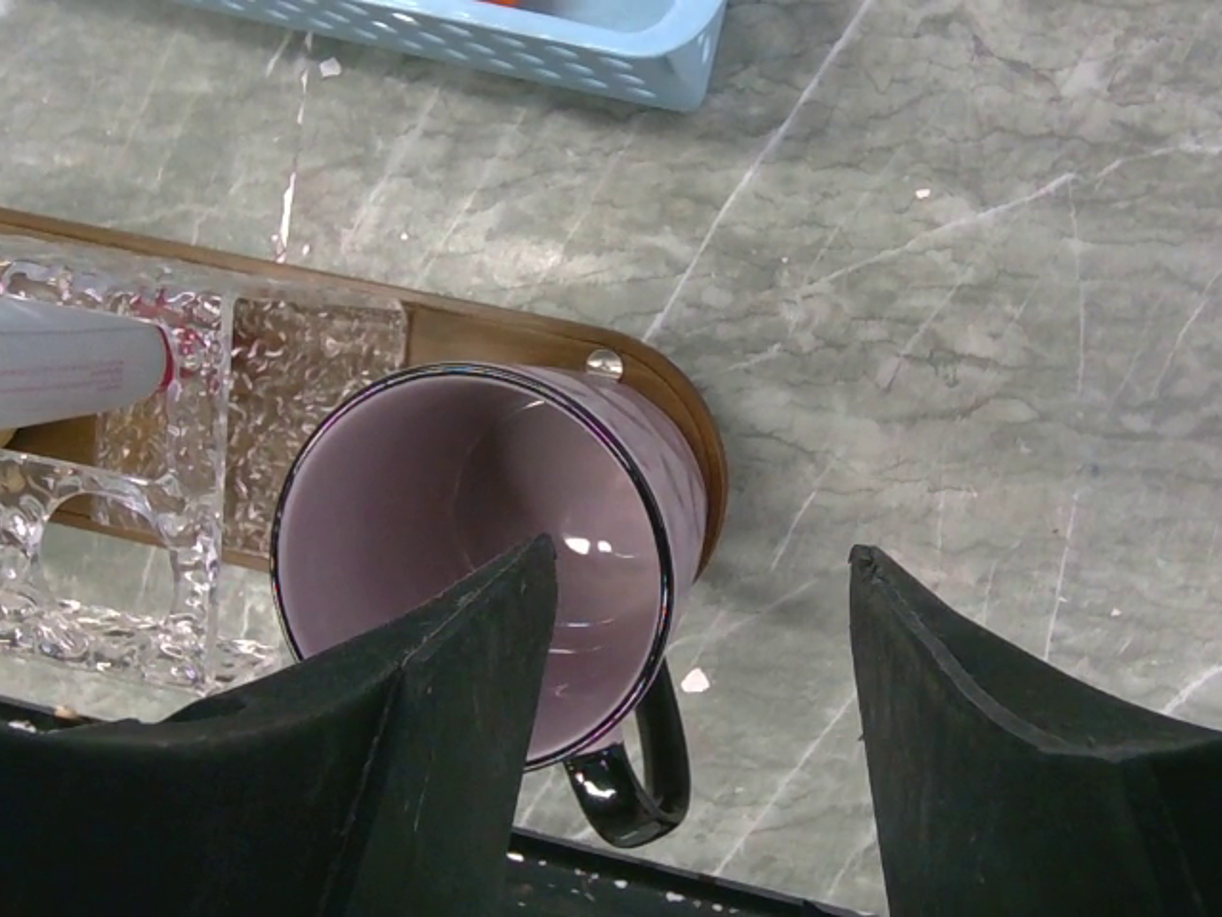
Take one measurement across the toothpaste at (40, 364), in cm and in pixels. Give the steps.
Real size ≈ 2.9 cm
Opposite edges: (40, 302), (40, 423)
Size in the image = 423 - 302 = 121 px
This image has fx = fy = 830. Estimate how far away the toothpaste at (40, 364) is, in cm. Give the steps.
Distance from the camera = focal length * real size / size in the image = 830 * 2.9 / 121 = 19.9 cm
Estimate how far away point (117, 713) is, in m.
0.32
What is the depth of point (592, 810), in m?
0.19
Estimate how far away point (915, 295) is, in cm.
27.0
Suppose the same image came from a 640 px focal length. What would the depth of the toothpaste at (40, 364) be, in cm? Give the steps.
Distance from the camera = focal length * real size / size in the image = 640 * 2.9 / 121 = 15.3 cm
